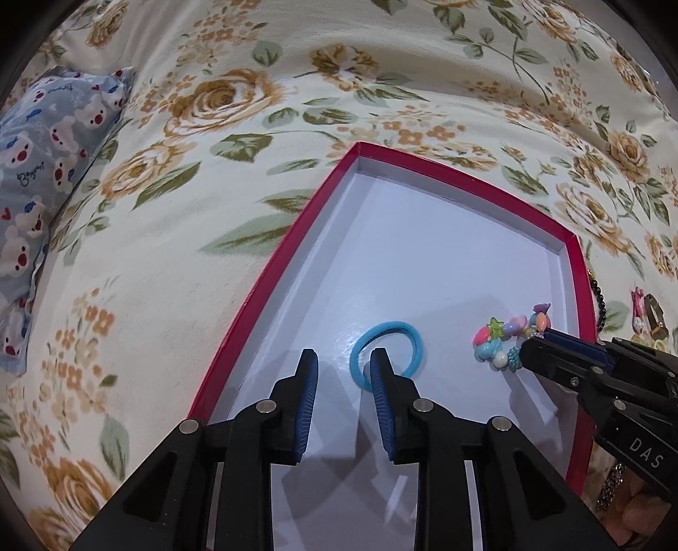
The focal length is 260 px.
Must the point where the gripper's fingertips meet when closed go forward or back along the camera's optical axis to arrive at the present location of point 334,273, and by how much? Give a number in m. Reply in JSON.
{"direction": "forward", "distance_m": 0.028}

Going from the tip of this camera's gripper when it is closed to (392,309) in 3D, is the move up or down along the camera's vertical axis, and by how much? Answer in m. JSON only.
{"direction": "up", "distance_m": 0.024}

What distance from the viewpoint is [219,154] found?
24.9 centimetres

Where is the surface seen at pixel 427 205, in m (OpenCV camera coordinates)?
(0.067, -0.067, 0.192)

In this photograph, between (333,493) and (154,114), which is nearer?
(333,493)

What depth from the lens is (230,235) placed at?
175 millimetres

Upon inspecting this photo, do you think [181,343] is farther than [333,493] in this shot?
Yes

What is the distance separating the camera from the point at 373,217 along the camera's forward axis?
182 millimetres

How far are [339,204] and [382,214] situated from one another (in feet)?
0.106

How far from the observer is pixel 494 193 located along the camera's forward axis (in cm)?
17.6

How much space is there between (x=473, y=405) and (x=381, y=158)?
0.190 metres

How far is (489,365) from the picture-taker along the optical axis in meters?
0.134

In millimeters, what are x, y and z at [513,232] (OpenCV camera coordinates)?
(146, -50, 187)

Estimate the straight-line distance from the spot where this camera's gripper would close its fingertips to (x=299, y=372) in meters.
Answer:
0.036

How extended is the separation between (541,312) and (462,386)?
0.246 feet

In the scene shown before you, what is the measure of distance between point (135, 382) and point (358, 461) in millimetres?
157

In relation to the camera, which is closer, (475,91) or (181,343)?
(181,343)

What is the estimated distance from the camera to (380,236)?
175 mm

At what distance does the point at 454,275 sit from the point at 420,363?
0.220 feet

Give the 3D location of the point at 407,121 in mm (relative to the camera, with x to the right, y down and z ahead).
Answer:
(81, -213, 274)

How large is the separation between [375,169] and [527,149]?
0.264 metres

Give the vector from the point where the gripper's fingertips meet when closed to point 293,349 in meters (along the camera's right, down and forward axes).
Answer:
(-0.026, -0.004, 0.004)

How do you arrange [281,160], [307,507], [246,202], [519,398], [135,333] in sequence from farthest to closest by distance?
[281,160] → [246,202] → [135,333] → [519,398] → [307,507]

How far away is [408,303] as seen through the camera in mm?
152

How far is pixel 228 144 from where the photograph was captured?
258 mm

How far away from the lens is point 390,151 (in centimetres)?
18.5

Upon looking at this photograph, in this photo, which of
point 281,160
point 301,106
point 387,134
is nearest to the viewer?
point 281,160
